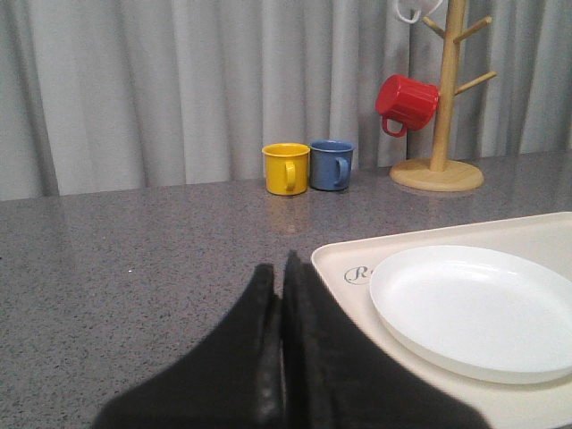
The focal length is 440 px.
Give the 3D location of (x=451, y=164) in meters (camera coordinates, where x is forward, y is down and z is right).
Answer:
(0.799, -0.054, 0.299)

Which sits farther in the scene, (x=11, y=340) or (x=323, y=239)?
(x=323, y=239)

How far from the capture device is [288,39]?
72.4 centimetres

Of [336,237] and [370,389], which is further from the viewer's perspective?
[336,237]

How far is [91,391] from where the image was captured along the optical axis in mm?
322

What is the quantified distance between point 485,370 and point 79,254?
44.3 cm

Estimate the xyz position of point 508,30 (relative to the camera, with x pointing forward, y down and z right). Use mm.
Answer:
(801, -297, 401)

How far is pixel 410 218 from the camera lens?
605mm

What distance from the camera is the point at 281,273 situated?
47.4 cm

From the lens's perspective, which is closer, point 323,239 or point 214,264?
point 214,264

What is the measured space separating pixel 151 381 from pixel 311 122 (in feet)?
2.440

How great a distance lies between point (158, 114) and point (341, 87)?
31.2cm

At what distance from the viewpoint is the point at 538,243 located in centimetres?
52.4

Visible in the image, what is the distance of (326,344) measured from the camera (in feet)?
0.255

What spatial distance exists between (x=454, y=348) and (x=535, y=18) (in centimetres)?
71.0

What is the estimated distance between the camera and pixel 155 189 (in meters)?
0.743

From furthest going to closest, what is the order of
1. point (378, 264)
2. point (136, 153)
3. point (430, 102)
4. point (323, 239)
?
point (136, 153), point (430, 102), point (323, 239), point (378, 264)

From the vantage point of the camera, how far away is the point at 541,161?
2.769 feet

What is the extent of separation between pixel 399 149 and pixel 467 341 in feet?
1.702

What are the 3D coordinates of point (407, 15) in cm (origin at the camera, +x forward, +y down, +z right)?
(75.9, -30.8, 20.7)

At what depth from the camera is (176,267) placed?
1.606 feet

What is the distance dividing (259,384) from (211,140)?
70.0 cm

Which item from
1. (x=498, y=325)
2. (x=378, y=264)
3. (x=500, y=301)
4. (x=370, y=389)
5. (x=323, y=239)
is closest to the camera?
(x=370, y=389)
